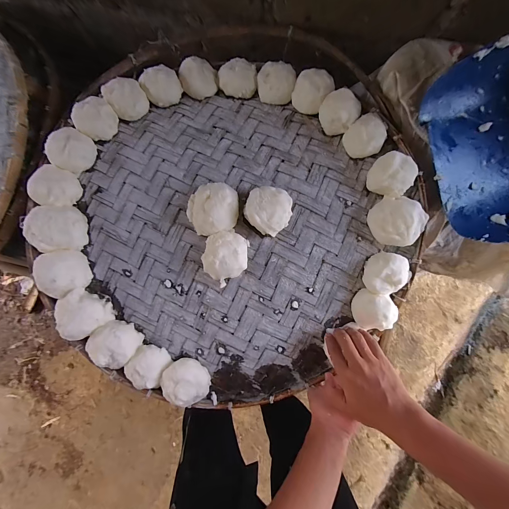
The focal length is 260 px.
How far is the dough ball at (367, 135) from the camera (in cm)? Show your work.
Endpoints: (365, 114), (364, 158)
True size ≈ 8.3 cm
Size in pixels = √((365 − 364)² + (158 − 114)²) = 44 px
Depth = focal length × true size ÷ size in pixels = 260 × 8.3 ÷ 44 = 49.0 cm
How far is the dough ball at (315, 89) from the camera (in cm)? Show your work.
Endpoints: (313, 68), (313, 115)
True size ≈ 9.5 cm
Size in pixels = 115 − 68 = 47 px
Depth = focal length × true size ÷ size in pixels = 260 × 9.5 ÷ 47 = 52.6 cm
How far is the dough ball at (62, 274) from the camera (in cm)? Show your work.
Endpoints: (32, 274), (93, 274)
True size ≈ 11.2 cm
Size in pixels = 93 − 32 = 61 px
Depth = focal length × true size ÷ size in pixels = 260 × 11.2 ÷ 61 = 47.7 cm
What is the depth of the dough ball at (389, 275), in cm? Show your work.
Endpoints: (362, 274), (411, 274)
True size ≈ 8.6 cm
Size in pixels = 411 − 362 = 49 px
Depth = focal length × true size ÷ size in pixels = 260 × 8.6 ÷ 49 = 45.6 cm
